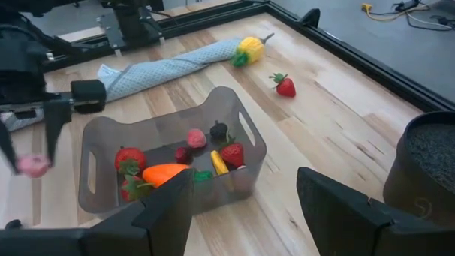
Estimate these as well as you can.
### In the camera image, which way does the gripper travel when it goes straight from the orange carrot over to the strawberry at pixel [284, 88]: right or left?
right

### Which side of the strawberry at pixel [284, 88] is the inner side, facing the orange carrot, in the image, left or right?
left

